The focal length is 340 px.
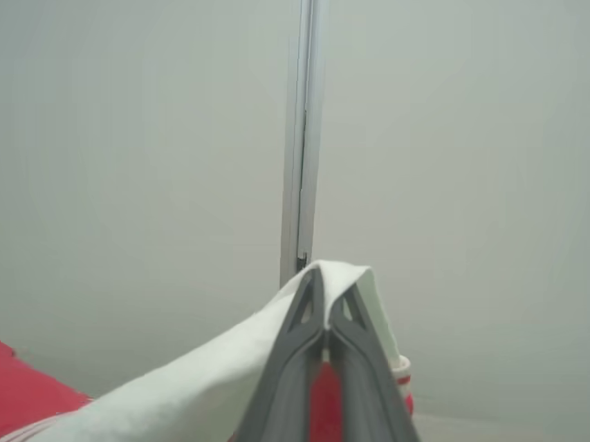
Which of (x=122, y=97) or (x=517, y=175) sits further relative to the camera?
(x=122, y=97)

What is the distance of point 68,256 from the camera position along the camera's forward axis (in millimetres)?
869

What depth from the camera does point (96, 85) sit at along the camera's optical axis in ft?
2.67

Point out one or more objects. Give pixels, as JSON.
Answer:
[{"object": "white sleeve", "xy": [176, 395]}]

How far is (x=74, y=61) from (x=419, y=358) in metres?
1.01

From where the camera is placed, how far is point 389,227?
2.287 ft

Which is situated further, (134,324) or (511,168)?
(134,324)

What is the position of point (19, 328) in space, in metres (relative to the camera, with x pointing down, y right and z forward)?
(0.287, -0.734, 0.923)

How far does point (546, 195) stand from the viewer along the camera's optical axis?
625 millimetres

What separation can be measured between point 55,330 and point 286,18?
3.078ft

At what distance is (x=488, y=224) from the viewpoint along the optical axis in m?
0.65

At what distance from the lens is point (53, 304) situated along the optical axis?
0.89 meters

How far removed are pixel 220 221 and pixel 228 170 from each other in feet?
0.38

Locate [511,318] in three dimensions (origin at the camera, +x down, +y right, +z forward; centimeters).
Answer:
(20.0, 44.3, 65.5)

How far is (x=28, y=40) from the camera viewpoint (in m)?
0.84

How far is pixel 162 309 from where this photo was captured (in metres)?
0.83

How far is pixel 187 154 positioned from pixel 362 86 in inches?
15.81
